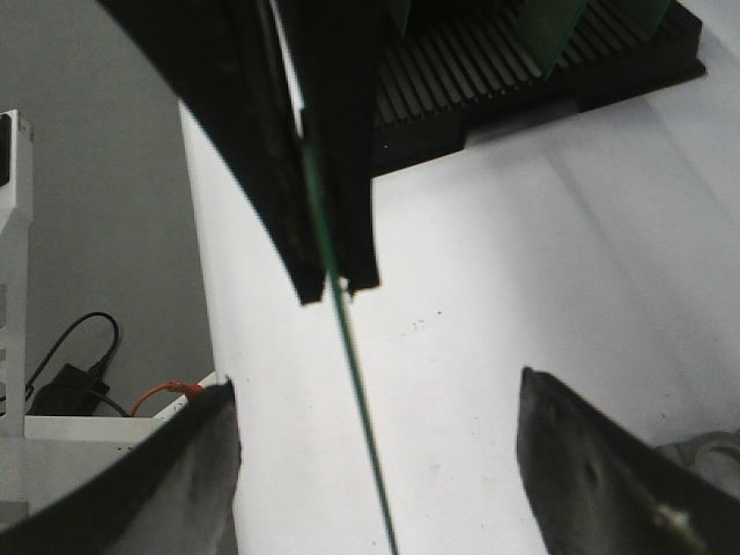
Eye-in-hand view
The TCP, moving up or down in the tool frame to center on the black slotted rack at (460, 72), needs to go 5.7 centimetres up.
The black slotted rack at (460, 72) lies ahead of the gripper tips, along the gripper axis, by 31.7 centimetres.
To be in line with the black slotted rack at (460, 72), the fingertips should slide 6.0 centimetres to the right.
